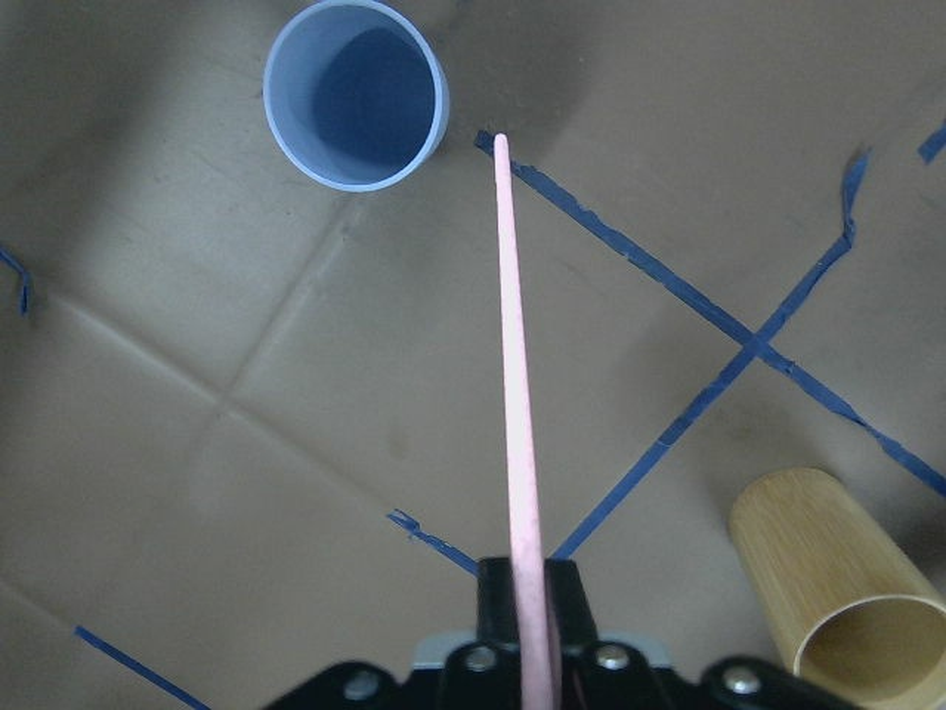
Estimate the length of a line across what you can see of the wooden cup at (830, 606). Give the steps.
Real size ≈ 8.4 cm
Edge pixels: (780, 651), (898, 548)
Apparent size = √((898 − 780)² + (651 − 548)²) = 157 px
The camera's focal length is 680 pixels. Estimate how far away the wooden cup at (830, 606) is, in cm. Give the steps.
Distance from the camera = focal length × real size / apparent size = 680 × 8.4 / 157 = 36.4 cm
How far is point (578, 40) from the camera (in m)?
0.38
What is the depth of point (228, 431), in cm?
46.7
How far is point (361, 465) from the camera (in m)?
0.47
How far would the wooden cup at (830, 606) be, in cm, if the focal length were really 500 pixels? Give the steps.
Distance from the camera = focal length × real size / apparent size = 500 × 8.4 / 157 = 26.8 cm
